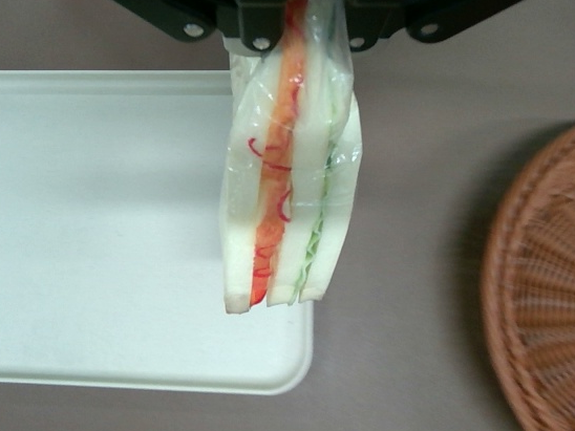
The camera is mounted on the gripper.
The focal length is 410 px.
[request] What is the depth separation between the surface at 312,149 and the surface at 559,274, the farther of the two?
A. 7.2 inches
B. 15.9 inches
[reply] A
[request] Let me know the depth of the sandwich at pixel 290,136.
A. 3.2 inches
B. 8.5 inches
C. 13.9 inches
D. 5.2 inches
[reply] D
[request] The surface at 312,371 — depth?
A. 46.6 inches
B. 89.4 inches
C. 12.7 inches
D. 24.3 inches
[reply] C
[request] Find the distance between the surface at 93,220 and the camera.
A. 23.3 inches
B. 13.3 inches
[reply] B
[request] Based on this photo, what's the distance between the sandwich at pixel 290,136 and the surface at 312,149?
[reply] 0.4 inches
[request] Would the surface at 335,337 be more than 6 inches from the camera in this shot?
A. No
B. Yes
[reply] B
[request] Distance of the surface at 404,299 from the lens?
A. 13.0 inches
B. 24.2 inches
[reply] A
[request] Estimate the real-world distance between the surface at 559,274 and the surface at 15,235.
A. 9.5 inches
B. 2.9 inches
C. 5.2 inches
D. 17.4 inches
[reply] D
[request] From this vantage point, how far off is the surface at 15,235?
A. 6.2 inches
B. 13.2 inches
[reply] B
